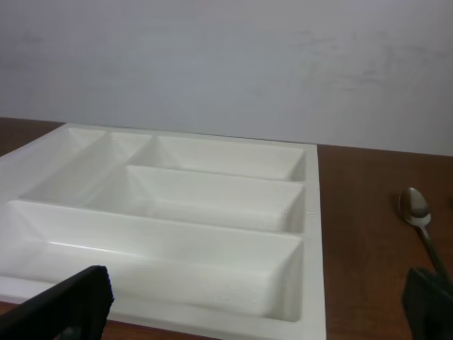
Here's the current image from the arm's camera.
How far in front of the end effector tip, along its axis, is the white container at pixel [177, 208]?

about 285 mm

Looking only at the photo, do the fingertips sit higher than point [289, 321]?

yes

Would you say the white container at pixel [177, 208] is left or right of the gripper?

left

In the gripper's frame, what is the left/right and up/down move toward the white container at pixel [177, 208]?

106 mm to the left, 151 mm down

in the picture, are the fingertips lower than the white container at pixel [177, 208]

yes

